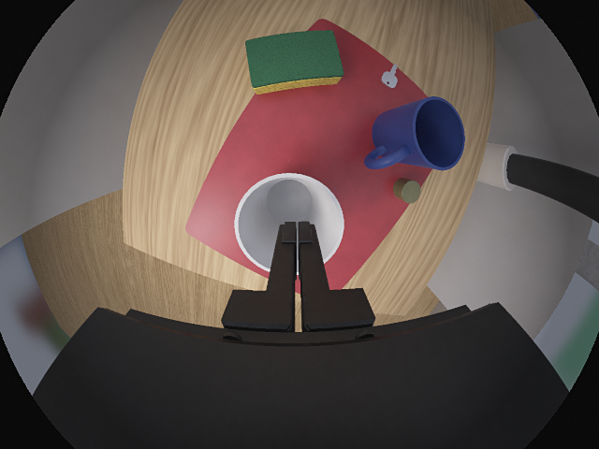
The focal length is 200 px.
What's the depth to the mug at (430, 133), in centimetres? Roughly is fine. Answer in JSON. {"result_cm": 18}
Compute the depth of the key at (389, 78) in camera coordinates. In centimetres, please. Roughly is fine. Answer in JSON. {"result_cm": 18}
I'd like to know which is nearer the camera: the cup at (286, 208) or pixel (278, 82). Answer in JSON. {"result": "pixel (278, 82)"}
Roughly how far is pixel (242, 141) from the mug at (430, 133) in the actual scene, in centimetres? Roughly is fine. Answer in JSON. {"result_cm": 22}
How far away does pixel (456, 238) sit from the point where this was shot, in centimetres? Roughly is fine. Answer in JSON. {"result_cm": 46}
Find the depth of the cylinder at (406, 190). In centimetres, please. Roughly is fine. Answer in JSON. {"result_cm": 22}
